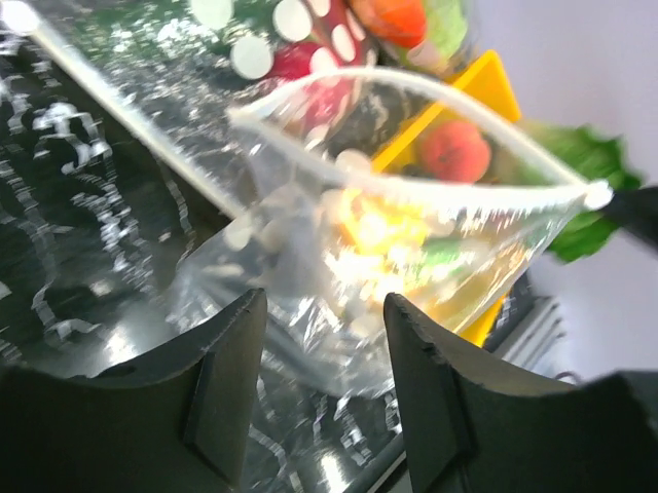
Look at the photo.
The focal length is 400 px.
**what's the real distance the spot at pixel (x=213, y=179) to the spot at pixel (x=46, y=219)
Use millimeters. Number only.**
110

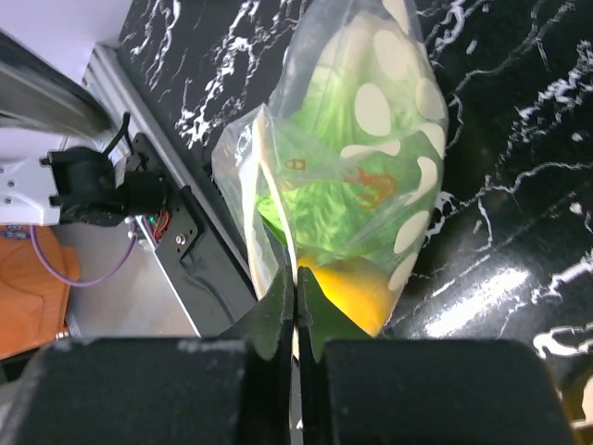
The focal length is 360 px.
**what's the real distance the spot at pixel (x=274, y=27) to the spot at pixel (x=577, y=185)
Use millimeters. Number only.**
322

